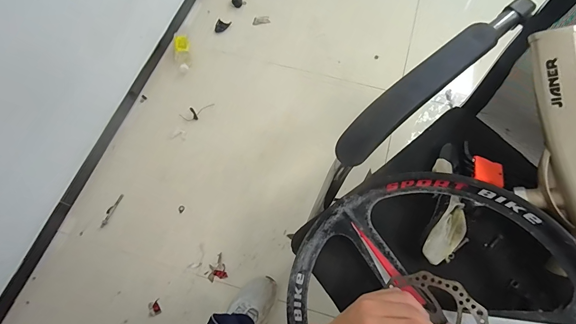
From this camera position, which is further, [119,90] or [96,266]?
[119,90]

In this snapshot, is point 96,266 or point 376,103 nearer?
point 376,103

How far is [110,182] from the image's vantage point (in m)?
1.08

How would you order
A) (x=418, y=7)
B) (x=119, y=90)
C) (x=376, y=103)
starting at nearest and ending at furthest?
(x=376, y=103)
(x=119, y=90)
(x=418, y=7)

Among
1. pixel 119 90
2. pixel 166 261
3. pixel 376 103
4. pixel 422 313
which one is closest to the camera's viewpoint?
pixel 422 313

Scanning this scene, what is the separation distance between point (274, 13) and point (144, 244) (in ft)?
3.33

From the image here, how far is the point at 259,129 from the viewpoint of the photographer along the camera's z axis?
1190mm

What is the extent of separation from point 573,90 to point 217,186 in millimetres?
918

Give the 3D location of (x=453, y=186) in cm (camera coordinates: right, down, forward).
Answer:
(22.7, 3.4, 42.7)

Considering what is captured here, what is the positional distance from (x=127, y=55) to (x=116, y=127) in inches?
9.76

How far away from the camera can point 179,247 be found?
39.18 inches

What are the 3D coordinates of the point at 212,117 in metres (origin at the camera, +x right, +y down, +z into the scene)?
(-0.269, -0.160, 1.189)

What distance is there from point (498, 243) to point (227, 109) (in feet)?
3.13

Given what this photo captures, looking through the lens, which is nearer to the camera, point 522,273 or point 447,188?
point 447,188

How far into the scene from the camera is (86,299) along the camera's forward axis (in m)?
0.95

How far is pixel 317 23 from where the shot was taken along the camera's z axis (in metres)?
1.32

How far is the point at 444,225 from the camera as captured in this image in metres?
0.45

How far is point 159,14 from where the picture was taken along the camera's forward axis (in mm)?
1254

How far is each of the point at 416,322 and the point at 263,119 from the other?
3.181ft

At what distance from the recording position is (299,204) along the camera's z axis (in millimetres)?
1008

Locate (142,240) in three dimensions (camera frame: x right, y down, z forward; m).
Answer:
(-0.439, 0.238, 1.014)

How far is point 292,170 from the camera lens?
1.03m

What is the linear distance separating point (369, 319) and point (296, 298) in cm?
20.9
